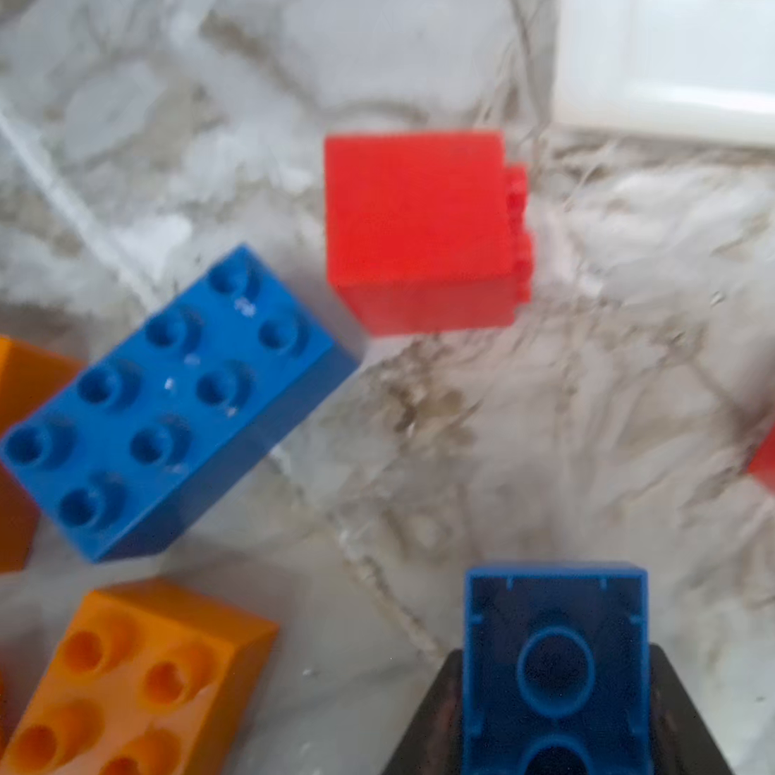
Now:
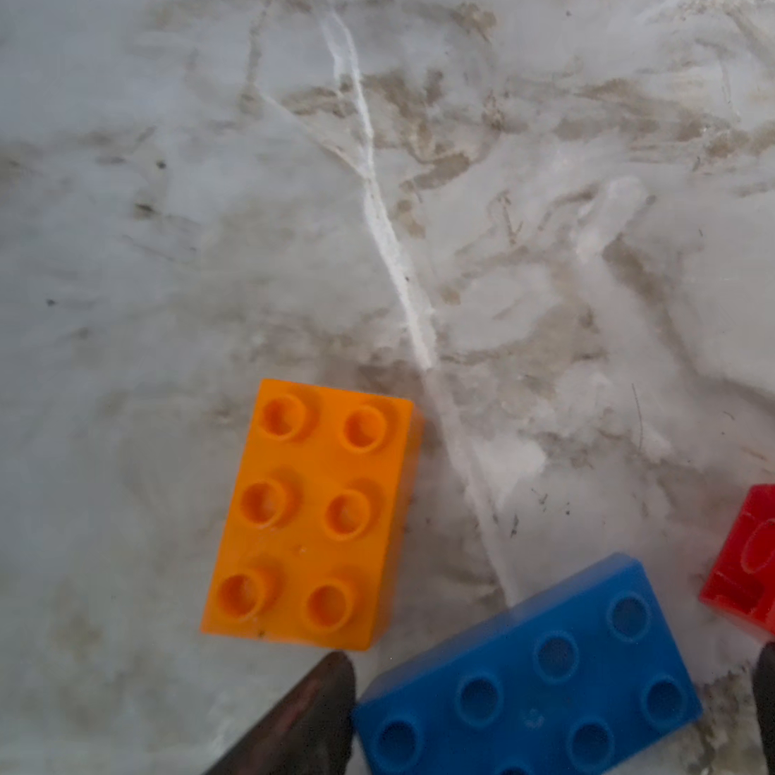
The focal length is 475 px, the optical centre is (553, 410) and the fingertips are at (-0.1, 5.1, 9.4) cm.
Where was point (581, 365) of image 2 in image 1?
[204, 134]
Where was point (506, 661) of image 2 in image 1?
[129, 353]
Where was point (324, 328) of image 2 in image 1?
out of view
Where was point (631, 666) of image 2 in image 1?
[246, 319]
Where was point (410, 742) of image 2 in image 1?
[44, 444]
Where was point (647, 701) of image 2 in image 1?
[259, 337]
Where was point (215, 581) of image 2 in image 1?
out of view
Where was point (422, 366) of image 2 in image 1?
[43, 184]
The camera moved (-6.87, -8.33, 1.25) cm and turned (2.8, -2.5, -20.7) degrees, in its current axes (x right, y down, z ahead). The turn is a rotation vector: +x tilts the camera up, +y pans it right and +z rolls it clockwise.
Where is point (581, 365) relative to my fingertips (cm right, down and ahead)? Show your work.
Same point in image 1: (204, 134)
Lens distortion: small
Corrected for the turn = (204, 134) rotated by (-2.8, 2.5, 20.7) degrees = (353, 75)
Parallax in y = 75 - 365 = -290 px
Pixels from centre = 75 - 410 = -335 px
Depth = (focal length * move down - pixels from centre * move ahead) / parallax = (475 * (-8.33) - (-335) * 1.25) / (-290) = (-3956.75 - (-418.75)) / (-290) = -3538 / (-290) = 12.2 cm
Right of the camera = (x - centre x) * depth / focal length = (581 - 553) * 12.2 / 475 = 0.7 cm
Down from the camera = (y - centre y) * depth / focal length = (365 - 410) * 12.2 / 475 = -1.2 cm
From the fingertips = (right, down, depth) - fingertips = (0.7, -1.2, 12.2) - (-0.1, 5.1, 9.4) = (0.8, -6.3, 2.8) cm
Between the fingers? no
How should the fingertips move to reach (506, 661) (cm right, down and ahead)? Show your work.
Same point in image 1: (129, 353)
Lens distortion: small
Corrected for the turn = (129, 353) rotated by (-2.8, 2.5, 20.7) degrees = (210, 242)
Parallax in y = 242 - 661 = -419 px
Pixels from centre = 242 - 410 = -168 px
Depth = (focal length * move down - pixels from centre * move ahead) / parallax = (475 * (-8.33) - (-168) * 1.25) / (-419) = (-3956.75 - (-210)) / (-419) = -3746.75 / (-419) = 8.9 cm
Right of the camera ~ -0.9 cm
Down from the camera ~ 4.4 cm
From the fingertips = (right, down, depth) - fingertips = (-0.9, 4.4, 8.9) - (-0.1, 5.1, 9.4) = (-0.8, -0.7, -0.5) cm
Between the fingers? yes
